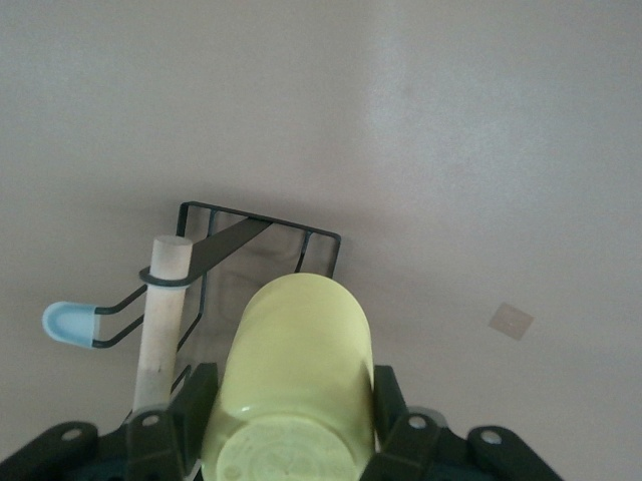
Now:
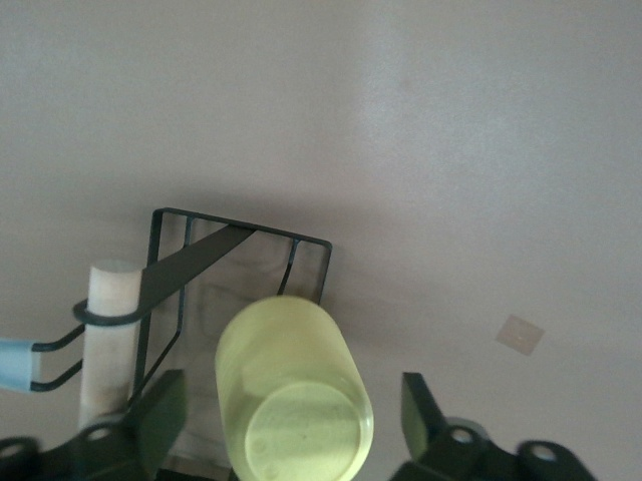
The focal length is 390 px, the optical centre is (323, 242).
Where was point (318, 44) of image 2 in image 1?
[329, 56]
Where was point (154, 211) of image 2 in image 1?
[182, 204]
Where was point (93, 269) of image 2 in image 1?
[156, 241]
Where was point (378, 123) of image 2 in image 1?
[383, 127]
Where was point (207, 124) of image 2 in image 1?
[229, 127]
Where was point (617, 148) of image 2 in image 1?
[600, 151]
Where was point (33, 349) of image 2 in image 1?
[96, 312]
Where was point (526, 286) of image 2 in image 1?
[516, 276]
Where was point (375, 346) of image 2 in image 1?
[378, 329]
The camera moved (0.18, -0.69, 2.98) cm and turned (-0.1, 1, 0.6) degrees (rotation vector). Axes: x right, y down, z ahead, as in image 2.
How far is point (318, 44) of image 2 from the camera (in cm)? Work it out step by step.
Same point in image 1: (329, 56)
Lens distortion: small
Corrected for the turn = (329, 56) rotated by (0.1, -1, -0.6) degrees = (320, 55)
Disparity in y = 55 - 44 = 11 px
Pixels from centre = 55 - 242 = -187 px
Depth = (focal length * move down - pixels from centre * move ahead) / disparity = (390 * (-0.69) - (-187) * 2.98) / 11 = (-269.1 - (-557.26)) / 11 = 288.16 / 11 = 26.2 cm
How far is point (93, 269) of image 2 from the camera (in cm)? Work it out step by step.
Same point in image 1: (156, 241)
Lens distortion: small
Corrected for the turn = (156, 241) rotated by (0.1, -1, -0.6) degrees = (148, 242)
Disparity in x = 148 - 93 = 55 px
Pixels from centre = 148 - 323 = -175 px
Depth = (focal length * move right - pixels from centre * move ahead) / disparity = (390 * 0.18 - (-175) * 2.98) / 55 = (70.2 - (-521.5)) / 55 = 591.7 / 55 = 10.8 cm
